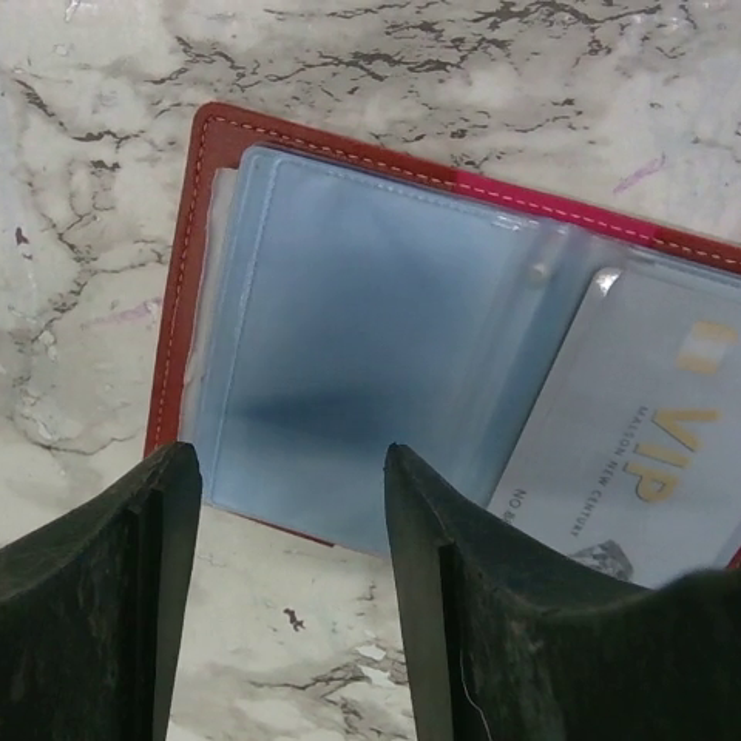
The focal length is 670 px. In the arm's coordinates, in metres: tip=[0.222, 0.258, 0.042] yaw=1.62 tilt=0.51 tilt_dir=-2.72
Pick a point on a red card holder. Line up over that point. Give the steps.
Red card holder: at (229, 130)
Spot straight below the gripper: (307, 422)
Gap right in the image ~ -0.017 m
Gap up in the image ~ 0.068 m
Image right, in the arm's axes = (cos(yaw), sin(yaw)) = (cos(1.62), sin(1.62)) = (-0.049, 0.999)
Image up, in the arm's axes = (-sin(yaw), cos(yaw)) = (-0.999, -0.049)
Move = gap right * image right + gap up * image up = -0.017 * (-0.049, 0.999) + 0.068 * (-0.999, -0.049) = (-0.067, -0.020) m
Goal = tip + move = (0.222, 0.258) + (-0.067, -0.020) = (0.155, 0.238) m
Distance to move = sqrt((-0.067)**2 + (-0.020)**2) = 0.070 m
Already lined up (within 0.02 m)? 0.070 >= 0.02, so no
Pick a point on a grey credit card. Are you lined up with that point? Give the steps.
Grey credit card: at (710, 362)
Spot straight below the gripper: (307, 422)
Gap right in the image ~ 0.088 m
Gap up in the image ~ 0.022 m
Image right, in the arm's axes = (cos(yaw), sin(yaw)) = (cos(1.62), sin(1.62)) = (-0.049, 0.999)
Image up, in the arm's axes = (-sin(yaw), cos(yaw)) = (-0.999, -0.049)
Move = gap right * image right + gap up * image up = 0.088 * (-0.049, 0.999) + 0.022 * (-0.999, -0.049) = (-0.026, 0.087) m
Goal = tip + move = (0.222, 0.258) + (-0.026, 0.087) = (0.196, 0.345) m
Distance to move = sqrt((-0.026)**2 + 0.087**2) = 0.091 m
Lined up (within 0.02 m)? 0.091 >= 0.02, so no
